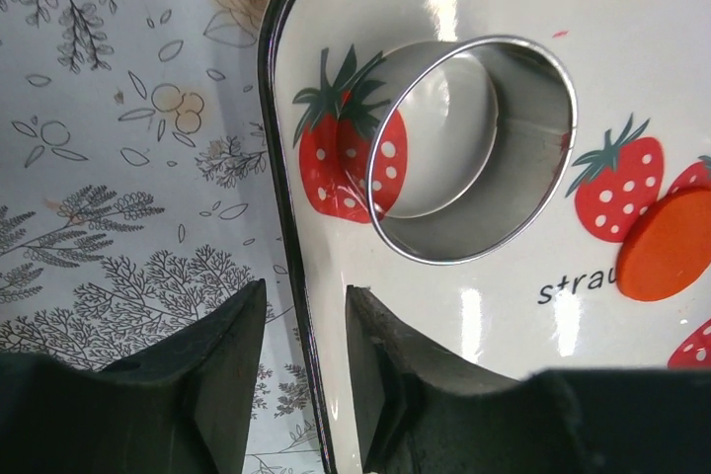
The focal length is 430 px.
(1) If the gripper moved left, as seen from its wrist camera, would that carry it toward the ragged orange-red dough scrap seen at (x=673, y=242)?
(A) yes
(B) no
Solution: (B) no
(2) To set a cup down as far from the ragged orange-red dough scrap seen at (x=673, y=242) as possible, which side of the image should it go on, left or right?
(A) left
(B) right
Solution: (A) left
